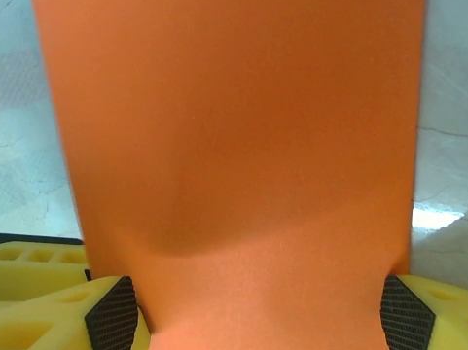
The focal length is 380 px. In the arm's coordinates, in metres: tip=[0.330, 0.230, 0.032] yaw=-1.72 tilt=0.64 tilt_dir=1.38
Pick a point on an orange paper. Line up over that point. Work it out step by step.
Orange paper: at (234, 57)
Spot straight below the gripper: (277, 275)
Offset right in the image ~ -0.014 m
Offset up in the image ~ 0.053 m
Image right, in the arm's axes = (cos(yaw), sin(yaw)) = (cos(-1.72), sin(-1.72)) = (-0.149, -0.989)
Image up, in the arm's axes = (-sin(yaw), cos(yaw)) = (0.989, -0.149)
Move = offset right * image right + offset up * image up = -0.014 * (-0.149, -0.989) + 0.053 * (0.989, -0.149) = (0.055, 0.006) m
Goal = tip + move = (0.330, 0.230) + (0.055, 0.006) = (0.385, 0.236) m
Distance to move = sqrt(0.055**2 + 0.006**2) = 0.055 m
Lined up before moving (within 0.02 m)? 0.055 >= 0.02, so no
